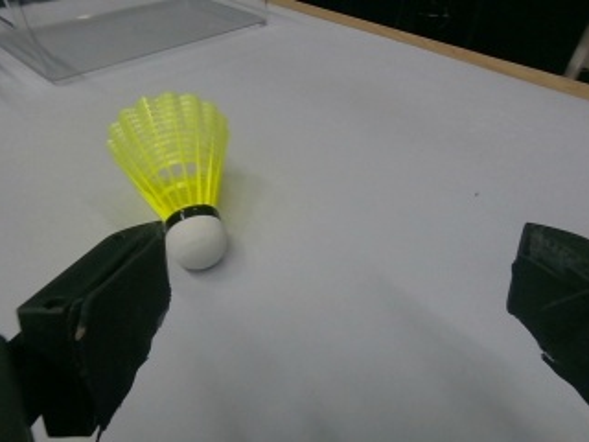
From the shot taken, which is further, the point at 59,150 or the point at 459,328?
the point at 59,150

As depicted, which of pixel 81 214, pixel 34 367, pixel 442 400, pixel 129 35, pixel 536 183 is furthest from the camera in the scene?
pixel 129 35

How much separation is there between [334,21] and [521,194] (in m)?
0.33

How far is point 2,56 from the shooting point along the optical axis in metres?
0.39

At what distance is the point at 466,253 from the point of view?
8.08 inches

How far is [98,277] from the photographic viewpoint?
0.07 metres

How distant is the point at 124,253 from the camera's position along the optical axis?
73 mm

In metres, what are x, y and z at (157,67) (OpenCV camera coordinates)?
(-0.126, -0.142, 0.369)

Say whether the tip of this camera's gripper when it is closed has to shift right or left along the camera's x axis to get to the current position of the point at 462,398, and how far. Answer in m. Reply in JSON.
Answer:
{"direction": "right", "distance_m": 0.054}

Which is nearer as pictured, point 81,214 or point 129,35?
point 81,214

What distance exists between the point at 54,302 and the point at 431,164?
24.3 cm

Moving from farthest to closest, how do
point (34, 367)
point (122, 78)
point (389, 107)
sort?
1. point (122, 78)
2. point (389, 107)
3. point (34, 367)

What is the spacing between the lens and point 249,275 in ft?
0.63

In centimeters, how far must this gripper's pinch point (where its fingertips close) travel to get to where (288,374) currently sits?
7.1

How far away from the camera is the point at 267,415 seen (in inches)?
5.72

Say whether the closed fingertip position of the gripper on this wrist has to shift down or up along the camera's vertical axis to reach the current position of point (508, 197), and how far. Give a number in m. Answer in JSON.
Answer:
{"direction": "up", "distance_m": 0.020}

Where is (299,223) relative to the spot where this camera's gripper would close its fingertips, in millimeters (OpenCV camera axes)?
(-7, -5, 107)

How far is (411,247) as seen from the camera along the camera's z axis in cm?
20.8

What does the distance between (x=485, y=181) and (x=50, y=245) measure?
0.826 ft

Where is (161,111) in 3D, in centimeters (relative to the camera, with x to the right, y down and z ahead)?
(-6.8, -5.6, 20.3)

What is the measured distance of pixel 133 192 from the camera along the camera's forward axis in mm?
236

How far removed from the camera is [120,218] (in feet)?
0.72

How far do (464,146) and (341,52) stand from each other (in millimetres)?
186

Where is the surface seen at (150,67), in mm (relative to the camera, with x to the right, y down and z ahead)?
(-133, -142, 368)

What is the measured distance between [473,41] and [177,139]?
165.3 centimetres

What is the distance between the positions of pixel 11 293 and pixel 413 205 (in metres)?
0.21

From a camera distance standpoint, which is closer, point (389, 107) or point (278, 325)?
point (278, 325)
